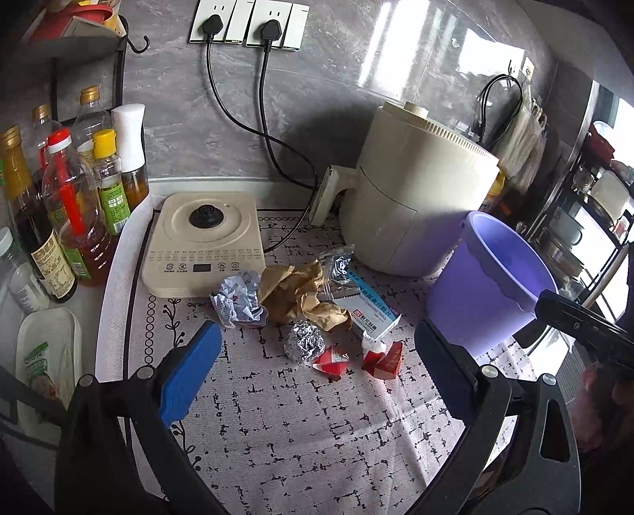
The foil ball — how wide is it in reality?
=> Approx. 4.7 cm.
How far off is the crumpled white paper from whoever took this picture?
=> Approx. 24.2 cm.
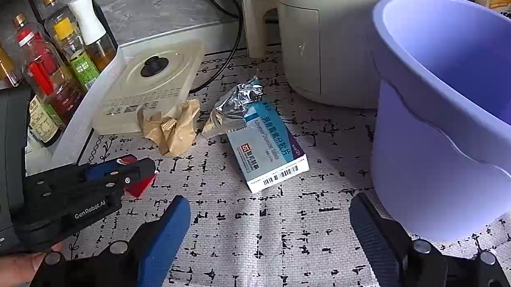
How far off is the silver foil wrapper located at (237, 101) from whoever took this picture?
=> Approx. 29.4 cm.
